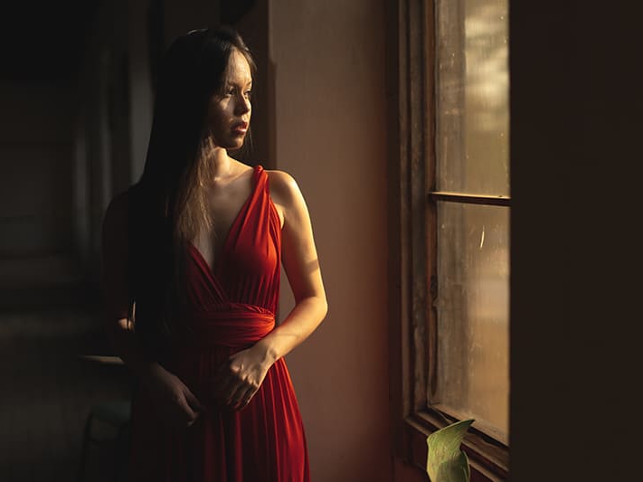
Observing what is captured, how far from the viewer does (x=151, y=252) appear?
171cm

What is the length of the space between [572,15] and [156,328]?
1059 millimetres

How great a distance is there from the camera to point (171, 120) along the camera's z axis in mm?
1711

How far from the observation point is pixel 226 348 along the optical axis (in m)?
1.71

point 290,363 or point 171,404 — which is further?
point 290,363

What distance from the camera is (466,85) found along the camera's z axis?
2330mm

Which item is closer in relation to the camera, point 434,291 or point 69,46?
point 434,291

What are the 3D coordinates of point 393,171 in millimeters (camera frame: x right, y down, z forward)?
(210, -202, 2611)

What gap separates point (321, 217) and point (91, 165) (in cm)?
1065

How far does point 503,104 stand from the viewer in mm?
2114

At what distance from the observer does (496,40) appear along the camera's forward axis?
2.15m

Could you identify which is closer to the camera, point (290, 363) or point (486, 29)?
point (486, 29)

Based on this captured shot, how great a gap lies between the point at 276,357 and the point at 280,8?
50.7 inches

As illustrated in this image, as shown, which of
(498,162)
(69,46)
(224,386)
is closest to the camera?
(224,386)

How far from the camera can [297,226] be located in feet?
5.92

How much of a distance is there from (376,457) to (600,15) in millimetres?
2081

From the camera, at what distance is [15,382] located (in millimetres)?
5845

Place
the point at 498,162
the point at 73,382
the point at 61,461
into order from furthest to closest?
the point at 73,382 > the point at 61,461 > the point at 498,162

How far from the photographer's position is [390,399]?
2.73 meters

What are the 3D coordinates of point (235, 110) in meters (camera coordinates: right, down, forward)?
(-0.16, -0.25, 1.70)

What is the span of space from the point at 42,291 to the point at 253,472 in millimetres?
9623

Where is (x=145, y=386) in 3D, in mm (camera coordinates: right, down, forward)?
(-339, 280, 1729)

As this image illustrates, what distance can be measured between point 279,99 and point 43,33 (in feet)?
33.1
